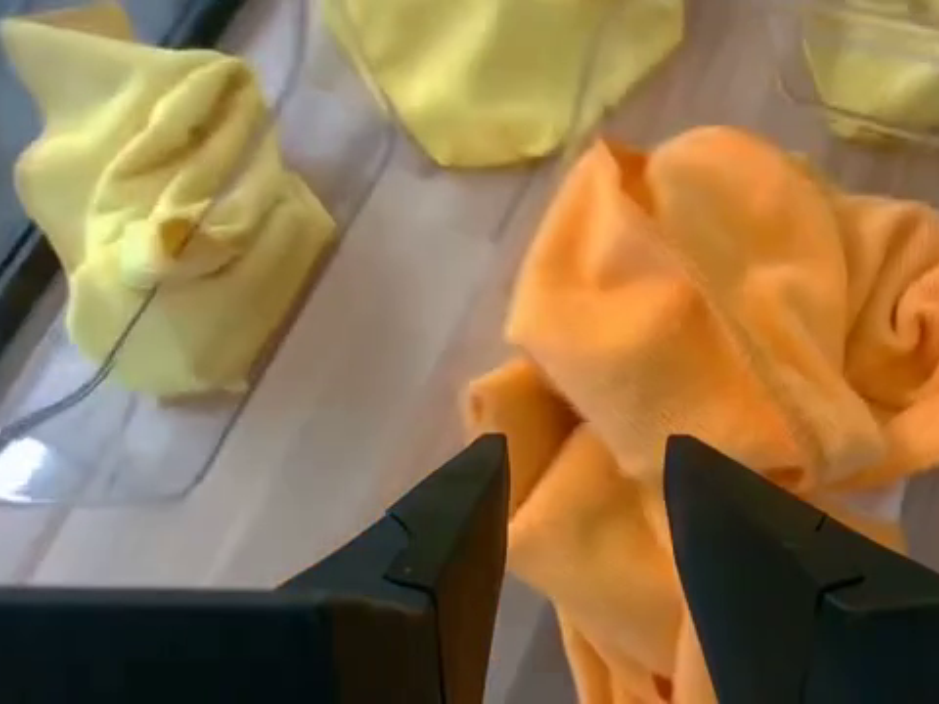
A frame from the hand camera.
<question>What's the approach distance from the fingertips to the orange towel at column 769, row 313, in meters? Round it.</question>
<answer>0.07 m</answer>
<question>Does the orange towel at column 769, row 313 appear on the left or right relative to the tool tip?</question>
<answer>right</answer>
